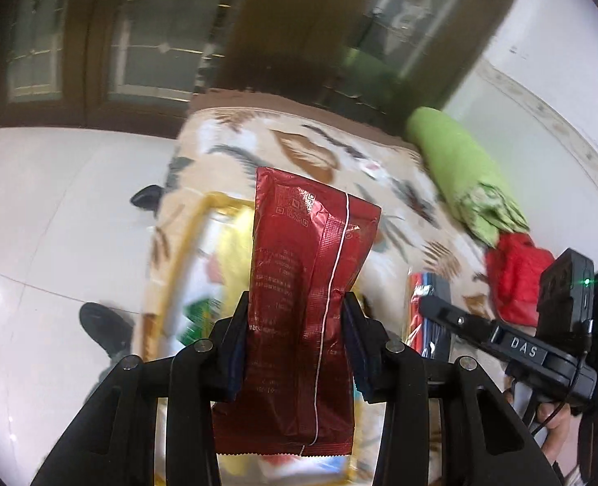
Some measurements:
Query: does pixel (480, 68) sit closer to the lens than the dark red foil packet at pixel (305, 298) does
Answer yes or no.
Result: No.
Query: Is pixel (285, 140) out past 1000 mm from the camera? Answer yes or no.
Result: No.
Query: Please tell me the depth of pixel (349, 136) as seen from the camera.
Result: 60.7 cm.
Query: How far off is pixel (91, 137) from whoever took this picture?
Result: 77.4 cm.
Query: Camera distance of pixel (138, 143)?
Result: 86.4 cm.
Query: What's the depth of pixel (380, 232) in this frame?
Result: 42.8 cm.
